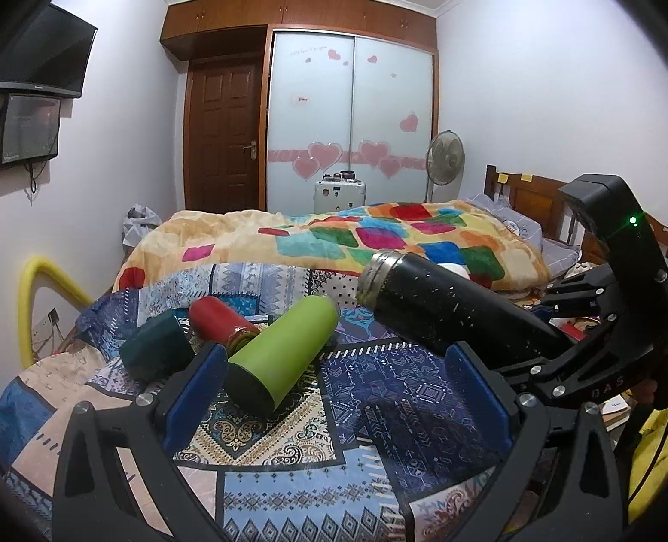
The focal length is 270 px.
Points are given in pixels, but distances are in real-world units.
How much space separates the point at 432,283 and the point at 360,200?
69.18 inches

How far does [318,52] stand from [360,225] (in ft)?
5.995

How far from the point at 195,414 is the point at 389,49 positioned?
8.682 feet

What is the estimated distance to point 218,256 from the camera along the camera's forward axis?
1.975 feet

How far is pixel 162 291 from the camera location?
546mm

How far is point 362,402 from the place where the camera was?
24.5 cm

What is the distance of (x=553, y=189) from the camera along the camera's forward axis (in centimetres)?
99.4

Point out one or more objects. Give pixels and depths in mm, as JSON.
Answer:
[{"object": "green tumbler", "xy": [288, 352], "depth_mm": 247}, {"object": "patterned blanket", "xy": [422, 394], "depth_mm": 252}]

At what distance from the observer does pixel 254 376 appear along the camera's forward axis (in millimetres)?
201

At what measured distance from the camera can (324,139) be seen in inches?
78.40

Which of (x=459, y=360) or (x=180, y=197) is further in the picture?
(x=180, y=197)

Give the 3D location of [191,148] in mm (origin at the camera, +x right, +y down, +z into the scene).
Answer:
(-1506, -1283, 2271)

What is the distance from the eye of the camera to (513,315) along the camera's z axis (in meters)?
0.144

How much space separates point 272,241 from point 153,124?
6.880 feet

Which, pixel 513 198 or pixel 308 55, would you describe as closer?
pixel 513 198

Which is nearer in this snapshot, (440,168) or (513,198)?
(513,198)

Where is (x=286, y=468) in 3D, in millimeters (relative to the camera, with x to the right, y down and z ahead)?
(-40, 164, 171)

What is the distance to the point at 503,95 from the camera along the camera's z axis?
46.95 inches
